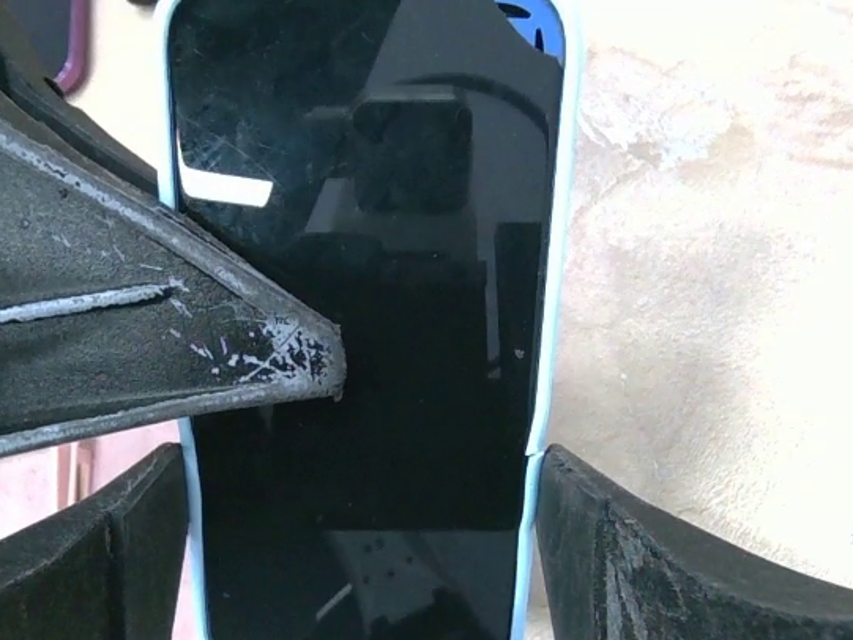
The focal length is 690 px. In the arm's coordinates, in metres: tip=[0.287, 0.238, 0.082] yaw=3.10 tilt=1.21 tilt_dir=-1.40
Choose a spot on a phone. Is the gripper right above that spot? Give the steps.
Phone: at (369, 284)
Going straight down, the gripper lands at: (365, 459)
Offset right in the image ≈ 0.015 m
Offset up in the image ≈ 0.029 m
Image right, in the arm's axes = (cos(yaw), sin(yaw)) = (cos(3.10), sin(3.10)) = (-0.999, 0.042)
Image up, in the arm's axes = (-sin(yaw), cos(yaw)) = (-0.042, -0.999)
Move = offset right × image right + offset up × image up = 0.015 × (-0.999, 0.042) + 0.029 × (-0.042, -0.999) = (-0.016, -0.028) m
New position = tip + move = (0.287, 0.238) + (-0.016, -0.028) = (0.271, 0.210) m
Length of the move = √((-0.016)² + (-0.028)²) = 0.032 m
Lined up (within 0.02 m)? 0.032 ≥ 0.02, so no
